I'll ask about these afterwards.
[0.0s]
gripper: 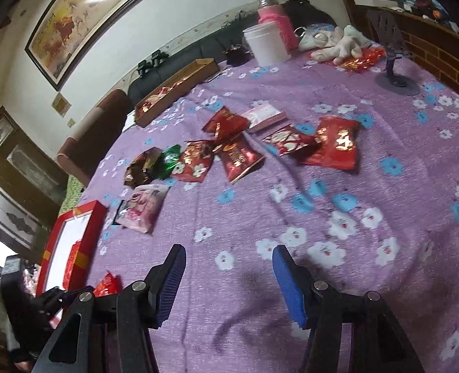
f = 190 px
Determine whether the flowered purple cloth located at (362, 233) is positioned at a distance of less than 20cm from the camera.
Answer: Yes
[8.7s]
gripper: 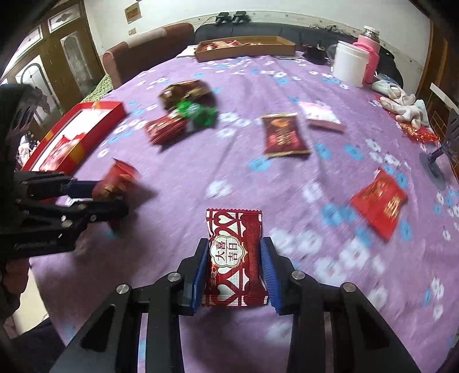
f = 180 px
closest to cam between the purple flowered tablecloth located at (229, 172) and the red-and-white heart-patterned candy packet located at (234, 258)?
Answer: The red-and-white heart-patterned candy packet
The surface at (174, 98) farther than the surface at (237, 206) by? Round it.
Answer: 7cm
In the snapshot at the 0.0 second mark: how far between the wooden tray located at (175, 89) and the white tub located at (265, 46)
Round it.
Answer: 28cm
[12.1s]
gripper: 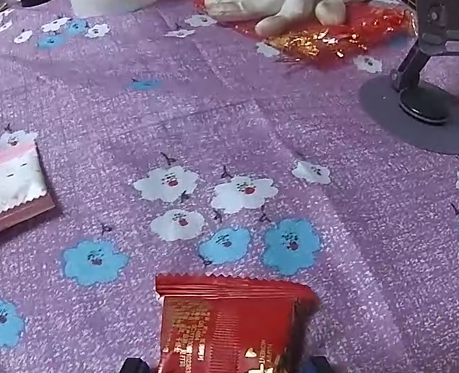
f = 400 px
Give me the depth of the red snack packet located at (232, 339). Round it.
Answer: 11cm
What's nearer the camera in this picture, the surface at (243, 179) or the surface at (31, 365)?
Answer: The surface at (31, 365)
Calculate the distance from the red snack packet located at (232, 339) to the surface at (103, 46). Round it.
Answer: 25cm
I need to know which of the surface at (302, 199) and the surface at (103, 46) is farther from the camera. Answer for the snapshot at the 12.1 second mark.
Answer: The surface at (103, 46)
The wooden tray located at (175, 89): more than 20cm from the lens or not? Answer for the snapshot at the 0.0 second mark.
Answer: Yes
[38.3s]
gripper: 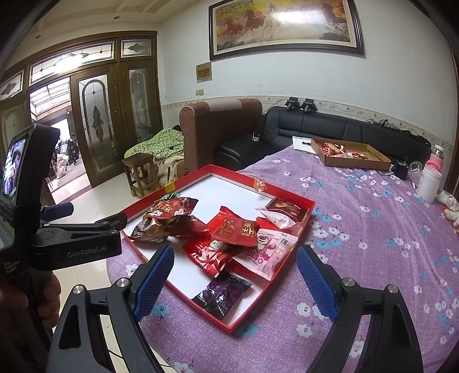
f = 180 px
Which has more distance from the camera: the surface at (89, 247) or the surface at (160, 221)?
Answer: The surface at (160, 221)
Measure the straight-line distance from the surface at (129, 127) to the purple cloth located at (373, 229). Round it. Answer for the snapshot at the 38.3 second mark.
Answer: 337cm
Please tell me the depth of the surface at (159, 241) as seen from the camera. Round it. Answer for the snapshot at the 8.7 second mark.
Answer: 13cm
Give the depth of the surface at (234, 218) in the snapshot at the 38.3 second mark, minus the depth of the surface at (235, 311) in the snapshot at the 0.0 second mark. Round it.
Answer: 11cm
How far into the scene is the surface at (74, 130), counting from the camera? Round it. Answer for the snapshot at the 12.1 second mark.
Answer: 21cm
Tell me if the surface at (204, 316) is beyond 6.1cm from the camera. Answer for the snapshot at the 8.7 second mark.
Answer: Yes
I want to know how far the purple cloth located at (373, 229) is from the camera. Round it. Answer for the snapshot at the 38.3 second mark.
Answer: 26cm
